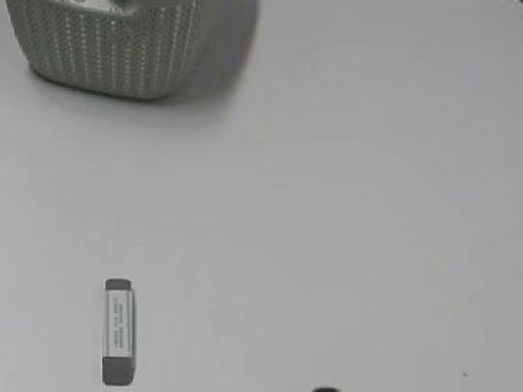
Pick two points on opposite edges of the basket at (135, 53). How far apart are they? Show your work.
True span ≈ 13.4 cm
Opposite edges: (16, 35), (208, 35)
Span in the image = 208 - 16 = 192 px
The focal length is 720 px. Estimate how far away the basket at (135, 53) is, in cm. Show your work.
Distance = focal length * true span / span in the image = 720 * 13.4 / 192 = 50.2 cm
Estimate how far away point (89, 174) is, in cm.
47.7
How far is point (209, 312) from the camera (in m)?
0.415
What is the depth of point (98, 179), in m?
0.474
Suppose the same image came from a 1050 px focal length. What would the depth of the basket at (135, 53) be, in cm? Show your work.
Distance = focal length * true span / span in the image = 1050 * 13.4 / 192 = 73.3 cm
